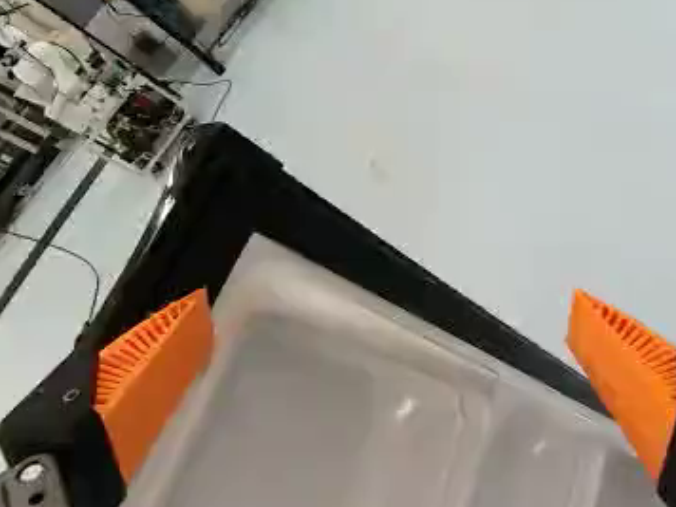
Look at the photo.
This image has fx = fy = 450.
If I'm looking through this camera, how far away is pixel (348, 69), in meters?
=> 1.917 m.
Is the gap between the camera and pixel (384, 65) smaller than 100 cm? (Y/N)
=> N.
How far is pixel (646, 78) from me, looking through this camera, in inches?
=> 36.8 in.
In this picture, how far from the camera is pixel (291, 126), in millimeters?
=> 2037 mm.
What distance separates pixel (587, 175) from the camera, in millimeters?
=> 947 mm.
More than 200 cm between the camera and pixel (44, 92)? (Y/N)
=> Y.
